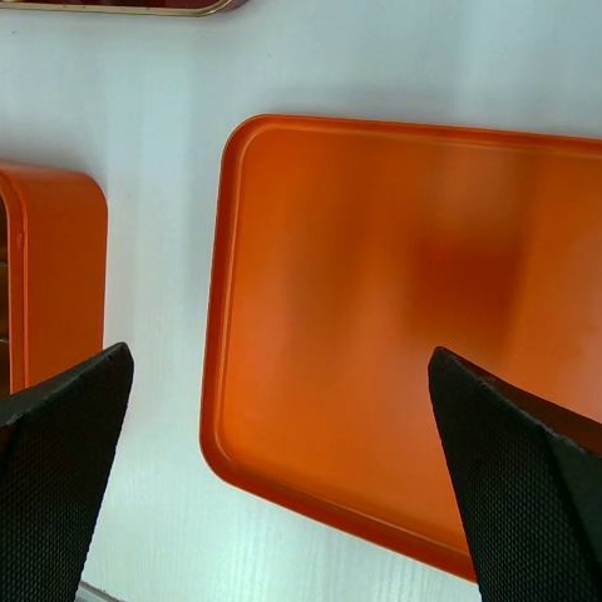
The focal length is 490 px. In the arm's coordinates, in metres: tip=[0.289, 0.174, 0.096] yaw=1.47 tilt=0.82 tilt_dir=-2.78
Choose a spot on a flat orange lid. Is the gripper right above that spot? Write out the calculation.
Flat orange lid: at (450, 326)
Where the gripper would land: (359, 315)
Gap right in the image ~ 0.040 m
Gap up in the image ~ -0.002 m
Image right, in the arm's axes = (cos(yaw), sin(yaw)) = (cos(1.47), sin(1.47)) = (0.101, 0.995)
Image up, in the arm's axes = (-sin(yaw), cos(yaw)) = (-0.995, 0.101)
Move = gap right * image right + gap up * image up = 0.040 * (0.101, 0.995) + (-0.002) * (-0.995, 0.101) = (0.006, 0.040) m
New position = tip + move = (0.289, 0.174) + (0.006, 0.040) = (0.295, 0.214) m
Length of the move = sqrt(0.006**2 + 0.040**2) = 0.040 m
Lined up (within 0.02 m)? 0.040 >= 0.02, so no
